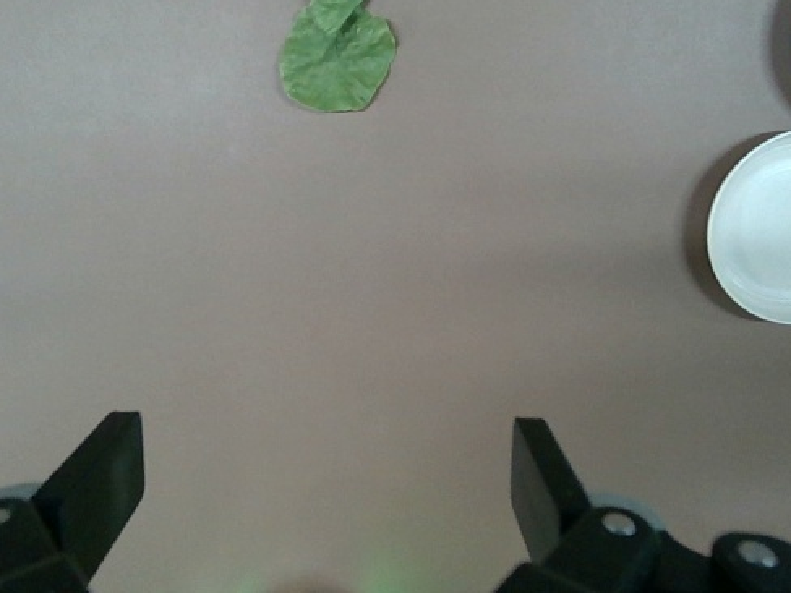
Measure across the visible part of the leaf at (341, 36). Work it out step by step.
Actual span ≈ 10.1 cm
Opposite edges: (297, 18), (392, 58)
Apparent span = √((392 − 297)² + (58 − 18)²) = 103 px
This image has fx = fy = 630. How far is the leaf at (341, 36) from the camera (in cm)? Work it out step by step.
Distance = focal length × actual span ÷ apparent span = 630 × 10.1 ÷ 103 = 61.8 cm
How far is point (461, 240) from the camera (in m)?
0.645
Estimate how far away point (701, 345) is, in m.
0.659
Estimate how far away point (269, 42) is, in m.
0.618
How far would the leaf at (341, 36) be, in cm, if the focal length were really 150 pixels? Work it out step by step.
Distance = focal length × actual span ÷ apparent span = 150 × 10.1 ÷ 103 = 14.7 cm
